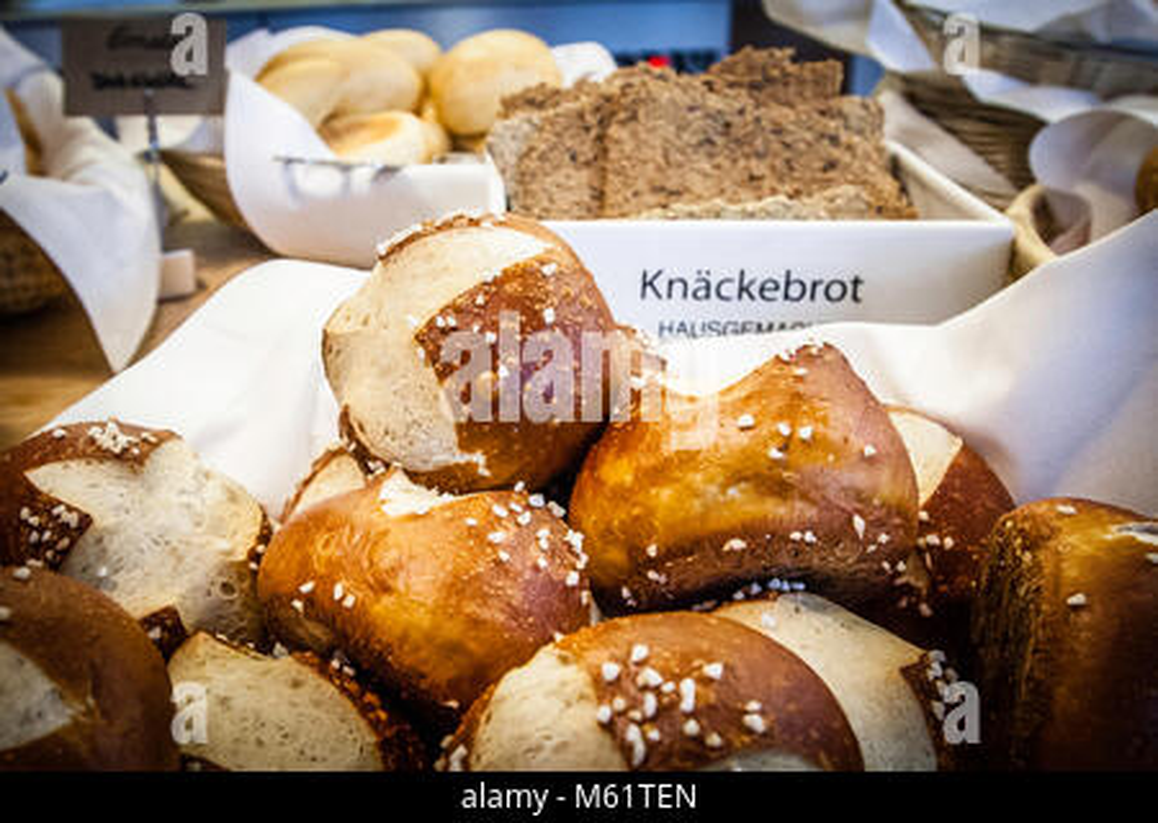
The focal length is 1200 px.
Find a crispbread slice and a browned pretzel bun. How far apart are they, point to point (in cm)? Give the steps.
Crispbread slice: at (739, 150), depth ≈ 51.4 cm
Browned pretzel bun: at (657, 705), depth ≈ 27.6 cm
Offset across the image ≈ 18.8 cm
Depth offset = 51.4 - 27.6 = 23.8 cm
Distance = sqrt(offset across the image^2 + depth offset^2) = sqrt(18.8^2 + 23.8^2) = 30.3 cm
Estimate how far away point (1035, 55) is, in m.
0.516
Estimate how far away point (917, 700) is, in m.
0.296
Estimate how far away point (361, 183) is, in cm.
50.6
